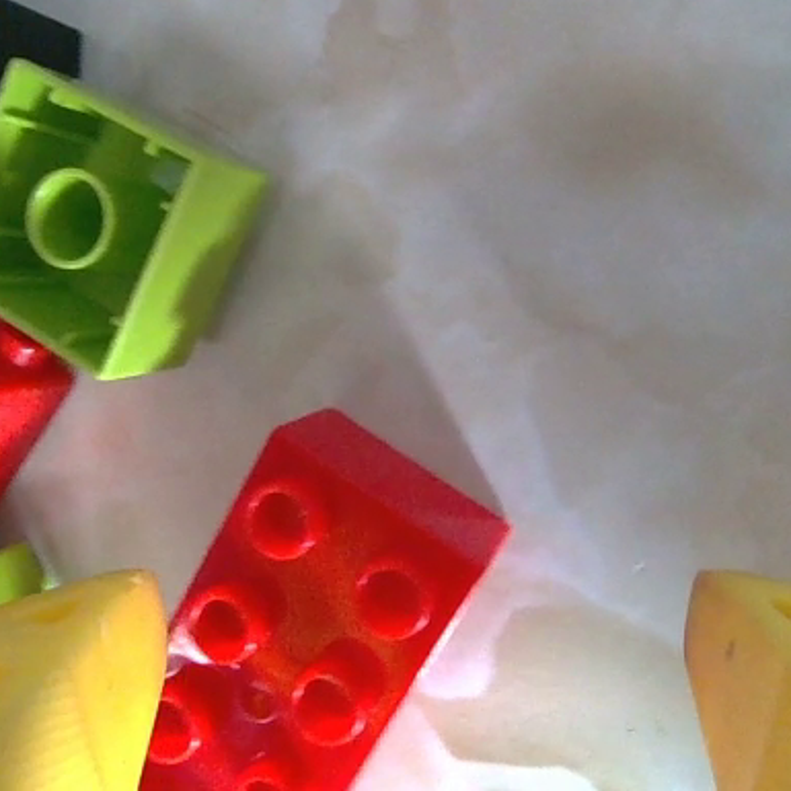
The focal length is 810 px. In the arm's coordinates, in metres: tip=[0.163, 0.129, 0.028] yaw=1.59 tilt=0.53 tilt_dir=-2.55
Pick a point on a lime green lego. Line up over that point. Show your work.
Lime green lego: pixel (99, 231)
Going straight down, the gripper lands at: (430, 607)
Offset right in the picture ~ -0.048 m
Offset up in the picture ~ 0.046 m
Picture right, in the arm's axes = (cos(yaw), sin(yaw)) = (cos(1.59), sin(1.59)) = (-0.019, 1.000)
Picture up, in the arm's axes = (-sin(yaw), cos(yaw)) = (-1.000, -0.019)
Move = offset right * picture right + offset up * picture up = -0.048 * (-0.019, 1.000) + 0.046 * (-1.000, -0.019) = (-0.045, -0.049) m
New position = tip + move = (0.163, 0.129) + (-0.045, -0.049) = (0.118, 0.080) m
Length of the move = sqrt((-0.045)**2 + (-0.049)**2) = 0.067 m
Lined up to begin with (within 0.02 m)? 0.067 >= 0.02, so no
